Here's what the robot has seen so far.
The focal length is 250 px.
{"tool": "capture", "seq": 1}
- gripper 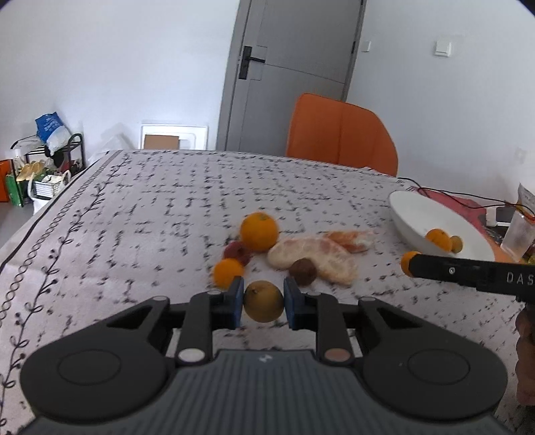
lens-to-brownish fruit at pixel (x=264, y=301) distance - 123 mm
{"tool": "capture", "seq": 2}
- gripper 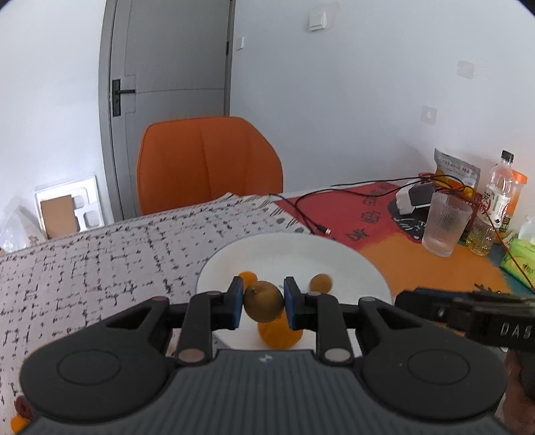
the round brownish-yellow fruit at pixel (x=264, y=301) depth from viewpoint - 122 mm
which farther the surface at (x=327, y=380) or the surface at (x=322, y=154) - the surface at (x=322, y=154)
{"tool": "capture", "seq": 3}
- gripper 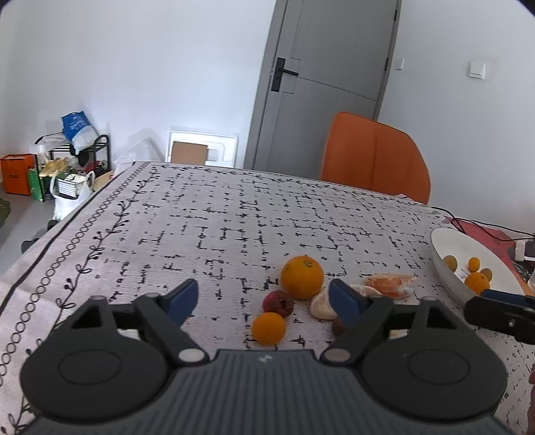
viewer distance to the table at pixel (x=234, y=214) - 313 mm
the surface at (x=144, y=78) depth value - 1269 mm
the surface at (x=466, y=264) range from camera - 307 mm
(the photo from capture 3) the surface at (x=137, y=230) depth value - 247 mm
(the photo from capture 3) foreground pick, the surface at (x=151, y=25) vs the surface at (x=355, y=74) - the surface at (x=151, y=25)
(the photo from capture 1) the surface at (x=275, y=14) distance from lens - 1176 mm
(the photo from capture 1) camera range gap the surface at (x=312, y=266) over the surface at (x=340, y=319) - 130 mm
